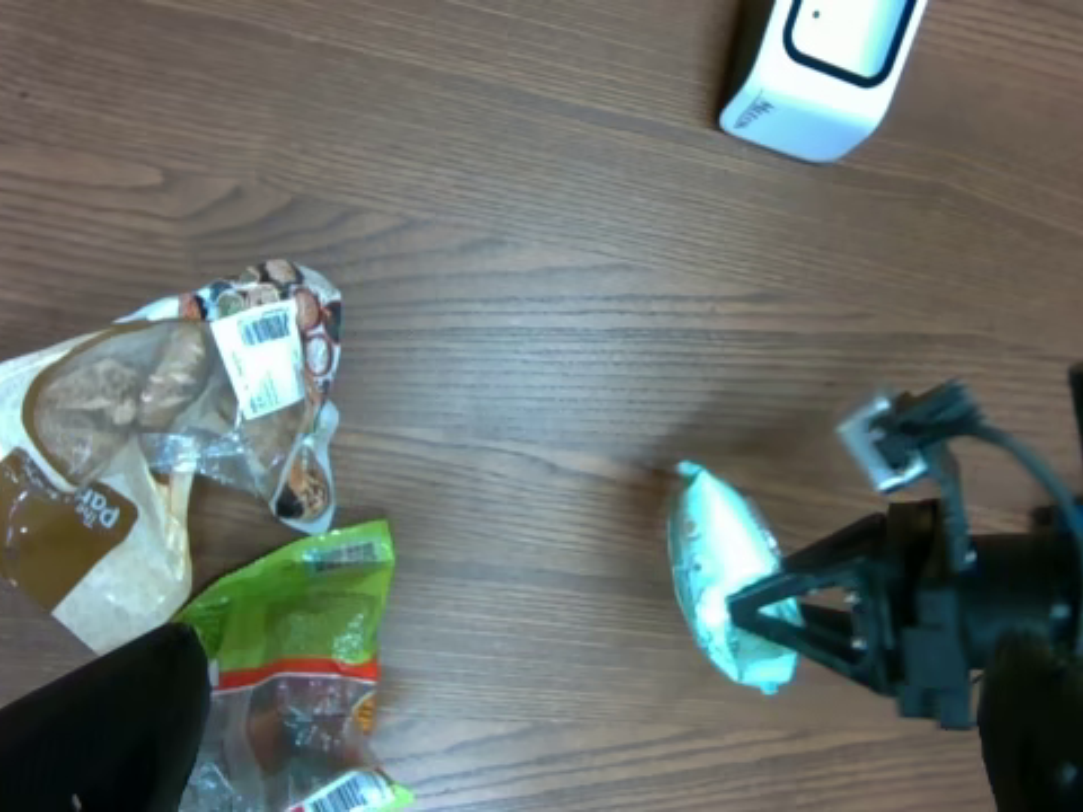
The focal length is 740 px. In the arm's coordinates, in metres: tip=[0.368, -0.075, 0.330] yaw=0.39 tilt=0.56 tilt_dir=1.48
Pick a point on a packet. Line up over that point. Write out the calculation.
Packet: at (280, 619)
Going straight down, the gripper lands at: (415, 486)
Gap right in the picture ≈ -0.067 m
Gap up in the picture ≈ -0.064 m
Picture right, in the arm's axes = (cos(yaw), sin(yaw)) = (cos(0.39), sin(0.39)) = (0.925, 0.380)
Picture up, in the arm's axes = (-sin(yaw), cos(yaw)) = (-0.380, 0.925)
Move = gap right · picture right + gap up · picture up = -0.067 · (0.925, 0.380) + (-0.064) · (-0.380, 0.925) = (-0.038, -0.085) m
Target = tip + move = (0.368, -0.075) + (-0.038, -0.085) = (0.330, -0.160) m
Distance to move = √((-0.038)² + (-0.085)²) = 0.093 m
Already lined up (within 0.02 m)? 0.093 ≥ 0.02, so no
